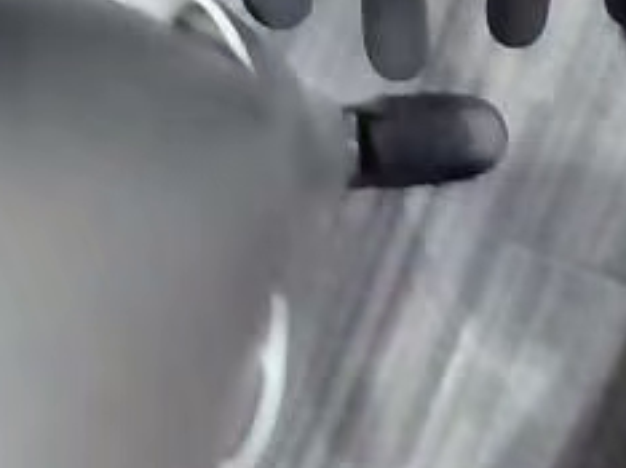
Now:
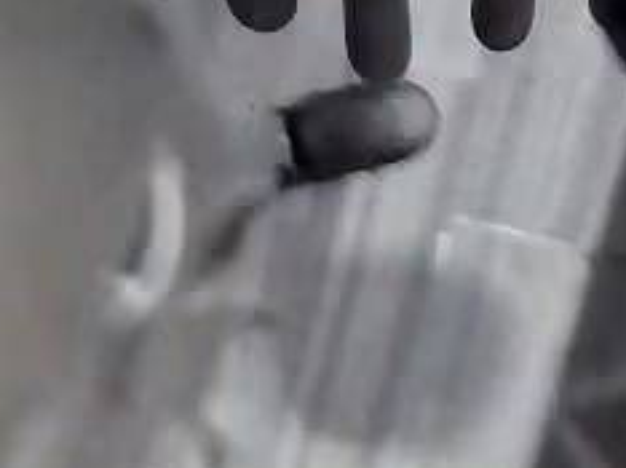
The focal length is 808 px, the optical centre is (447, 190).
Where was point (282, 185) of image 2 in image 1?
[347, 187]
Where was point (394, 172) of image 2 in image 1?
[457, 190]
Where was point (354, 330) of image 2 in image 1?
[396, 340]
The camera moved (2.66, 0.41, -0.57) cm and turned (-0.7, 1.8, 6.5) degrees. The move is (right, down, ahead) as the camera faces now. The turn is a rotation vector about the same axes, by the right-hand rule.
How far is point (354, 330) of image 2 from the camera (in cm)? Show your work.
Same point in image 1: (396, 340)
Lens distortion: small
Without the rotation = (396, 340) rotated by (0.7, -1.8, -6.5) degrees = (387, 336)
Disparity in x = 387 − 354 = 33 px
Pixels from centre = 387 − 447 = -60 px
Depth = (focal length × move right − pixels from centre × move ahead) ÷ disparity = (808 × 2.66 − (-60) × (-0.57)) ÷ 33 = (2149.28 − 34.2) ÷ 33 = 2115.08 ÷ 33 = 64.1 cm
